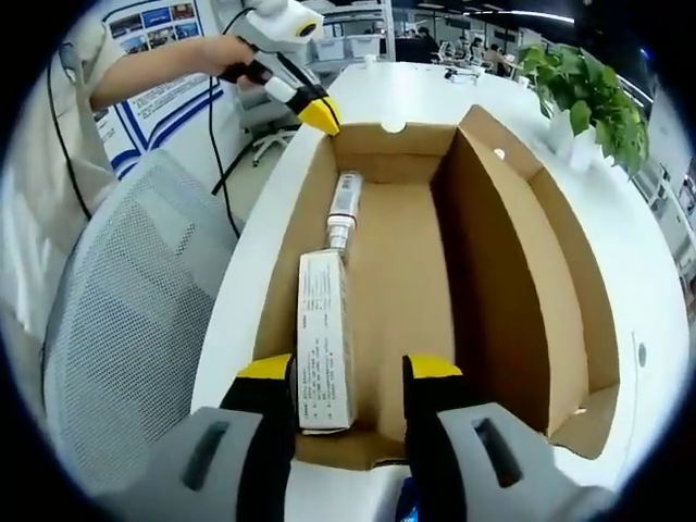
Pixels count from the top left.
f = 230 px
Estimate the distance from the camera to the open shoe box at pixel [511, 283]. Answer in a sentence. The open shoe box at pixel [511, 283] sits about 0.124 m away.
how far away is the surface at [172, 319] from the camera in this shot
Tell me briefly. The camera is 0.197 m from the surface at [172, 319].
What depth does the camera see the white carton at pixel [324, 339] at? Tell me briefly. 0.127 m or so.
